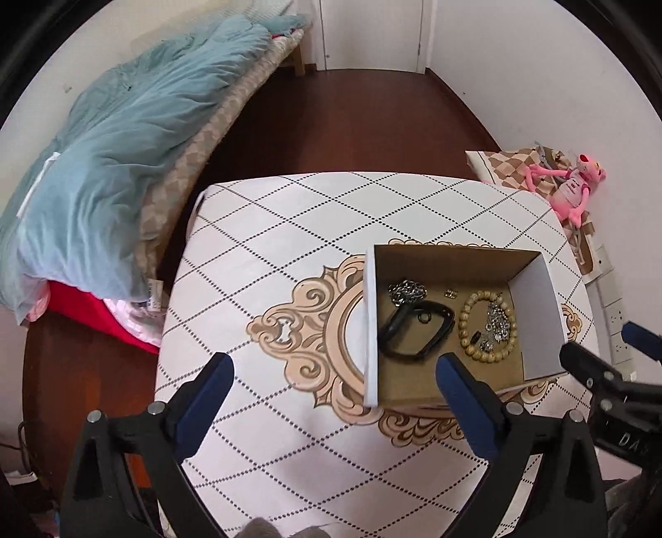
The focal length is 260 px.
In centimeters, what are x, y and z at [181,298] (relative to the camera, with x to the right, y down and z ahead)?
(-17.7, 2.0, 25.9)

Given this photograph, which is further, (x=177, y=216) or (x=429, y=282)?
(x=177, y=216)

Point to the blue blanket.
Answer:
(119, 165)

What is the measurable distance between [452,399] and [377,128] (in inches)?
53.07

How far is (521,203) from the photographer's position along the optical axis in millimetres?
302

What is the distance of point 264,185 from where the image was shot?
0.330 m

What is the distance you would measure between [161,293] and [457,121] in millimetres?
1658

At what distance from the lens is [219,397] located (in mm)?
92

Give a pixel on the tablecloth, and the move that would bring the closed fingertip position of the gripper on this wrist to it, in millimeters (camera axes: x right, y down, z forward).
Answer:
(264, 232), offset (-82, -94, 163)

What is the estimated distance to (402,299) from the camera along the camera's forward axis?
235 millimetres

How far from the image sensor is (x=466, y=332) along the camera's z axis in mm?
220

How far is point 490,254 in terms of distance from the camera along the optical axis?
0.196m

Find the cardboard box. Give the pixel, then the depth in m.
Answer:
(371, 322), 0.167 m

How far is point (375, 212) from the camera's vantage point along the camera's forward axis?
0.978 ft

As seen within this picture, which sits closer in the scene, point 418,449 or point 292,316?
point 418,449

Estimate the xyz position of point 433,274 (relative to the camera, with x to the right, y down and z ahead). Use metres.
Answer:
(0.095, -0.007, 0.229)

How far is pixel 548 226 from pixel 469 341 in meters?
0.256

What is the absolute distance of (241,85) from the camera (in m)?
0.579

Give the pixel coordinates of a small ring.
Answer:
[425,317]

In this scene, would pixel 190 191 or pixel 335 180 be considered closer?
pixel 335 180

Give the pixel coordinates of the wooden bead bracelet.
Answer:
[488, 327]

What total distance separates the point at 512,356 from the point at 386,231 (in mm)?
201

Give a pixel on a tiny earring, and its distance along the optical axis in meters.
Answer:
(449, 293), 0.244 meters
